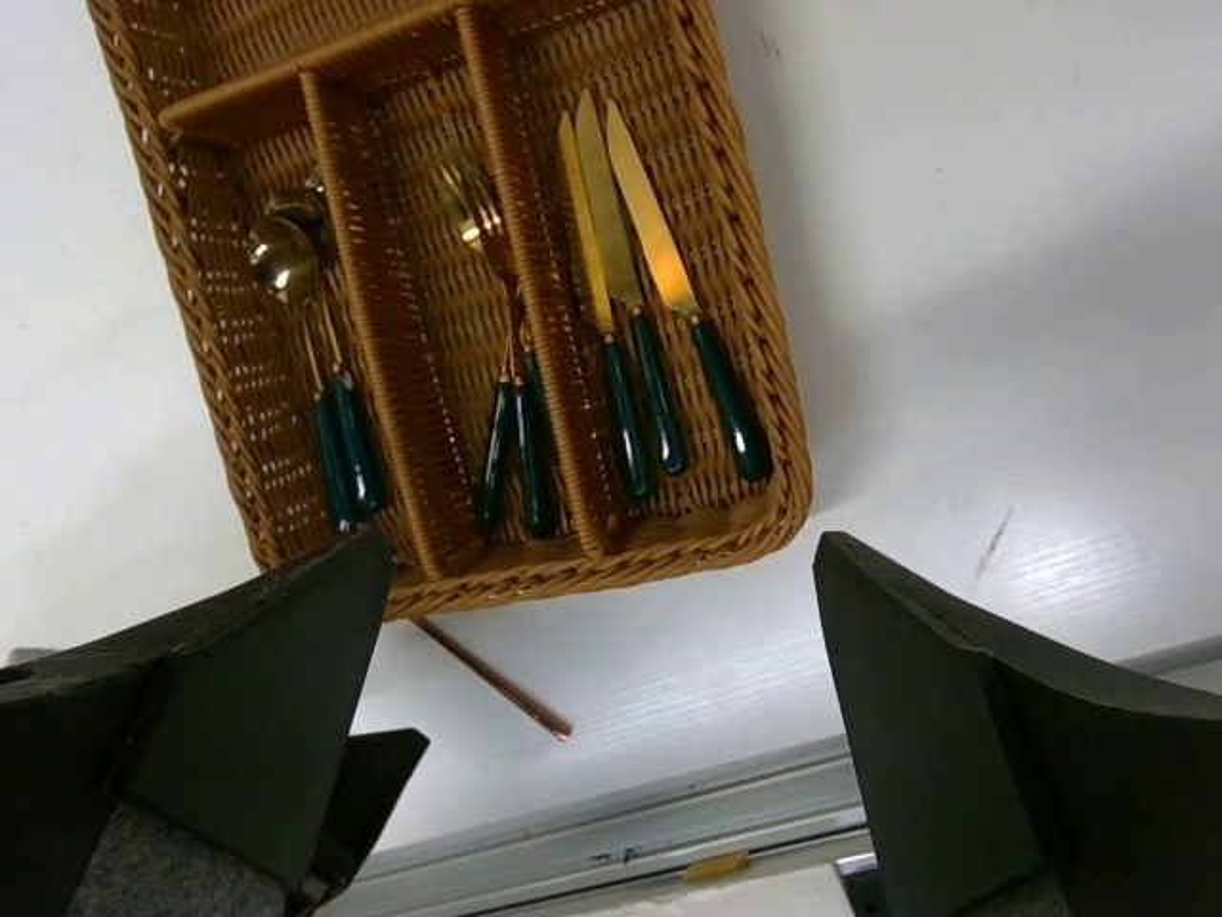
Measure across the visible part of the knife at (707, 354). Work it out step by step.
True span ≈ 18.8 cm
Edges: (607, 126), (763, 479)
Apparent span = √((763 - 607)² + (479 - 126)²) = 386 px
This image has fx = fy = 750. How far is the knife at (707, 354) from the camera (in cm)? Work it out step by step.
Distance from the camera = focal length × true span / apparent span = 750 × 18.8 / 386 = 36.5 cm
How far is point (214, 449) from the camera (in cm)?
46.6
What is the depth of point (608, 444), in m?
0.39
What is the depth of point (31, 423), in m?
0.50
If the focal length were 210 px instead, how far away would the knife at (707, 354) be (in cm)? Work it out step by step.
Distance from the camera = focal length × true span / apparent span = 210 × 18.8 / 386 = 10.2 cm
